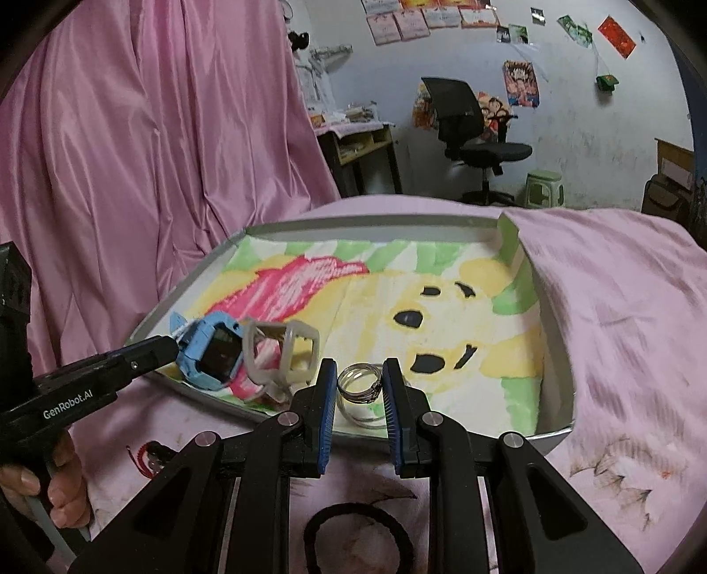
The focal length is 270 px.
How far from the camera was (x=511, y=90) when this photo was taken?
1.223 metres

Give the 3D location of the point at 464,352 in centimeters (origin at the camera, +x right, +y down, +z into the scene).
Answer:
(7.5, 3.7, 17.4)

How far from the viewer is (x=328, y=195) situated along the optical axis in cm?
91.2

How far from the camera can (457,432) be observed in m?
0.067

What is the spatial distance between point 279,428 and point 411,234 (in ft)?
0.895

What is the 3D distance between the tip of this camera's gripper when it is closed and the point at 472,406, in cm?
7.4

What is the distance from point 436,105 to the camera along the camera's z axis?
1.222 meters

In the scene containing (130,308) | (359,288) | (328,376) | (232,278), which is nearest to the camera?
(328,376)

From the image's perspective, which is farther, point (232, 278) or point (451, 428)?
point (232, 278)

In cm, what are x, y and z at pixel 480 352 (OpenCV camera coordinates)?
(8.7, 3.8, 17.1)

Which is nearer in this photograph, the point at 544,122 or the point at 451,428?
the point at 451,428

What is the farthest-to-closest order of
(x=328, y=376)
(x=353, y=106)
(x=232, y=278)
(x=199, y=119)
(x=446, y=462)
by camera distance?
(x=353, y=106)
(x=199, y=119)
(x=232, y=278)
(x=328, y=376)
(x=446, y=462)

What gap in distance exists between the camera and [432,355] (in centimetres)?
17.8

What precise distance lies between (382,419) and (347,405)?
2.4 cm

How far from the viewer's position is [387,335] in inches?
7.85

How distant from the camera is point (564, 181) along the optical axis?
1.435 meters

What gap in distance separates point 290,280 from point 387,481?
21.8 centimetres

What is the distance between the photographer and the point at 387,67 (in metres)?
1.403

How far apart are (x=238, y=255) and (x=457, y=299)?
0.279 m

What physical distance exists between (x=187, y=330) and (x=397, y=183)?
199.5 cm

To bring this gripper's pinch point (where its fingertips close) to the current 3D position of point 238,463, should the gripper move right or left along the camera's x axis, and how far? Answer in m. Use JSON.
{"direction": "left", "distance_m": 0.034}

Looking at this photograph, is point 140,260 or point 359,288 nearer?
point 359,288

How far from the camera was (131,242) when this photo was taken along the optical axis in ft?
1.198

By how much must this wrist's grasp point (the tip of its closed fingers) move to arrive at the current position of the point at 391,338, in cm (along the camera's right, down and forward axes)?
(2.6, -0.7, 6.7)

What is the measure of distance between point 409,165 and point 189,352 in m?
2.033

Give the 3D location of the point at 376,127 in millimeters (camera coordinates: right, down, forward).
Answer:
(112, -894, 1223)

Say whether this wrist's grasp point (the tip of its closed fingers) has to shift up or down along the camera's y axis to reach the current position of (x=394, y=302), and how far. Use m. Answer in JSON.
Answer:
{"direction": "up", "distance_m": 0.032}
